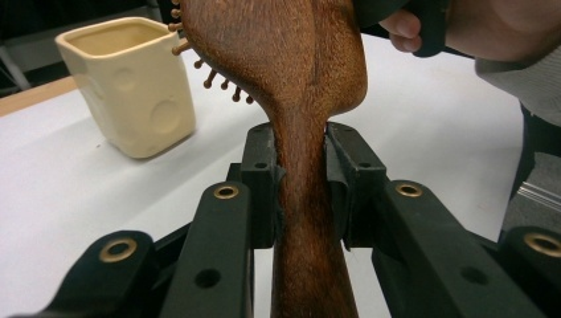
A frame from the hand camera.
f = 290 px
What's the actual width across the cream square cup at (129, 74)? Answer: Maybe 9.7 centimeters.
